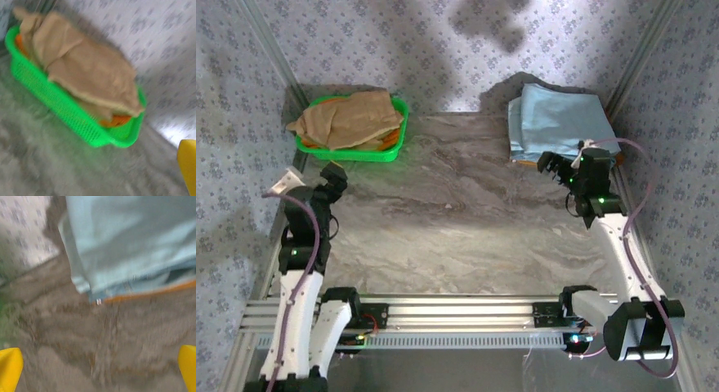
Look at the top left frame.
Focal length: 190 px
Input: In this picture, how far from the camera is the green basket at (67, 107)? Use a full sentence.
Output: The range from the camera to the green basket at (67, 107) is 0.401 m.
Input: depth from camera for the orange garment at (115, 120)
Use a full sentence.
Output: The range from the camera to the orange garment at (115, 120) is 0.451 m.
Input: Are my fingertips within 0.8 m of the trousers at (86, 69)? Reply YES or NO.
Output: YES
Input: Checking alignment with the green basket at (67, 107): does the arm go left or right? Use a full sentence.
Output: Compared with the jaws, the green basket at (67, 107) is off to the left.
Input: Which direction and how far sideways to align the fingertips with the orange garment at (115, 120)? Use a full sentence.
Output: Taken left-right from the claw, the orange garment at (115, 120) is located 0.082 m right.
